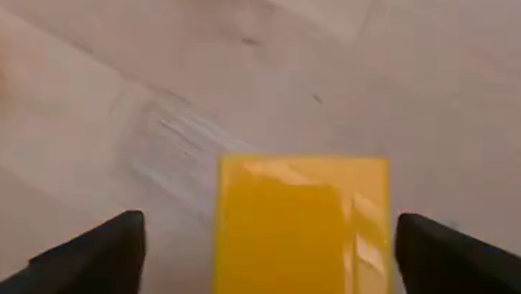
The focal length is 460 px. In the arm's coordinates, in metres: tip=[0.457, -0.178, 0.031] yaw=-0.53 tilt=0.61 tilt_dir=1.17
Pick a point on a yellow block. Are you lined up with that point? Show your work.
Yellow block: pixel (302, 263)
Where the gripper would land if lowered straight down: (277, 225)
Error right in the picture ≈ 0.004 m
Error up in the picture ≈ -0.008 m
Picture right, in the arm's axes = (cos(yaw), sin(yaw)) = (cos(-0.53), sin(-0.53)) = (0.863, -0.506)
Picture up, in the arm's axes = (-sin(yaw), cos(yaw)) = (0.506, 0.863)
Move = error right × picture right + error up × picture up = 0.004 × (0.863, -0.506) + (-0.008) × (0.506, 0.863) = (-0.001, -0.009) m
Target = tip + move = (0.457, -0.178) + (-0.001, -0.009) = (0.456, -0.187) m
Distance to move = √((-0.001)² + (-0.009)²) = 0.009 m
Lined up (within 0.02 m)? 0.009 < 0.02, so yes
